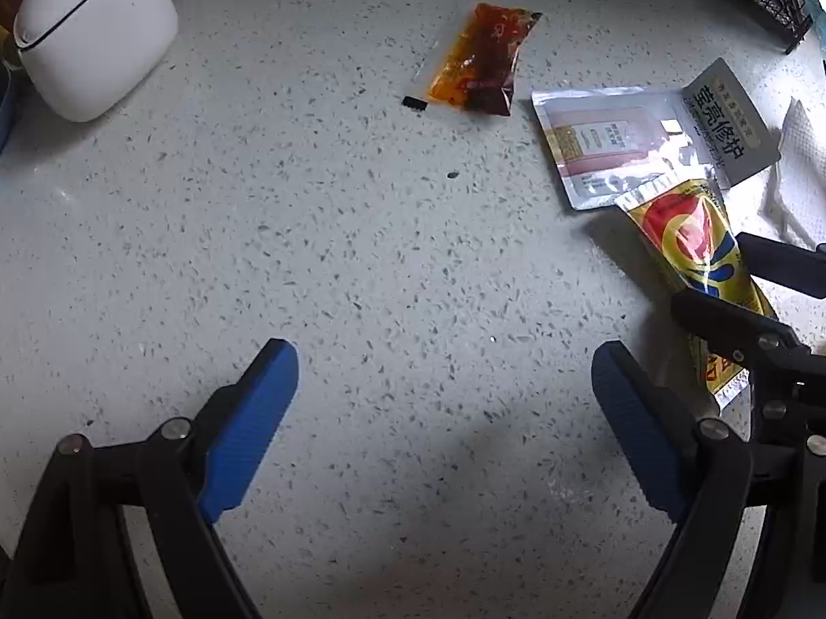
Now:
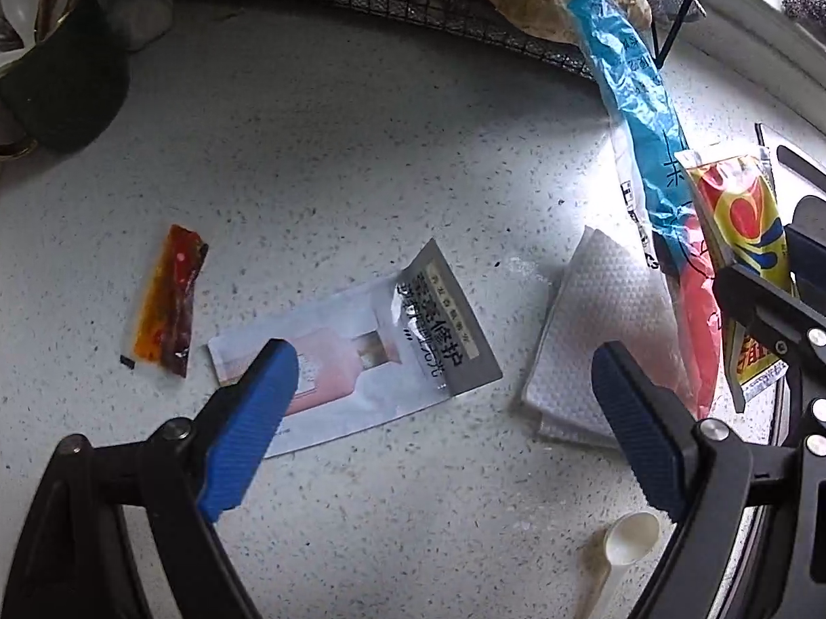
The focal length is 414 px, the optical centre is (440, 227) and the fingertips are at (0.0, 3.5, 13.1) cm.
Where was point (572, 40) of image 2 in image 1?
out of view
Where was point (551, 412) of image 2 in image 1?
[795, 216]
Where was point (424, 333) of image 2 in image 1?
[706, 134]
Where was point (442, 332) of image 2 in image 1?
[724, 131]
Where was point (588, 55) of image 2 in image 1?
out of view
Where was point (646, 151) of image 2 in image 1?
out of view
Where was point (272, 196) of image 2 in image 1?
[569, 11]
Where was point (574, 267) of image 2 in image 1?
[787, 123]
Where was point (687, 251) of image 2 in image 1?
out of view
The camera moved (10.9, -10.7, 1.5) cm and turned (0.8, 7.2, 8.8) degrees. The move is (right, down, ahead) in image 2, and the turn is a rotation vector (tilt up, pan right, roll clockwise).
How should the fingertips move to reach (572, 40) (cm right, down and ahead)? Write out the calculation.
Same point in image 1: out of view, so can't triangulate
Depth ≈ 17.6 cm
Right of the camera ≈ 6.3 cm
Down from the camera ≈ -8.9 cm
From the fingertips = (right, down, depth) - fingertips = (6.3, -8.9, 17.6) - (0.0, 3.5, 13.1) = (6.3, -12.4, 4.5) cm
Is that point where the fingertips would close? no
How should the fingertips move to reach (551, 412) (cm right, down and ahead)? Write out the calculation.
Same point in image 1: (795, 216)
Lens distortion: too large to triangulate
Depth ≈ 15.9 cm
Right of the camera ≈ 4.7 cm
Down from the camera ≈ 7.9 cm
From the fingertips = (right, down, depth) - fingertips = (4.7, 7.9, 15.9) - (0.0, 3.5, 13.1) = (4.7, 4.4, 2.8) cm
Is that point where the fingertips would close? no
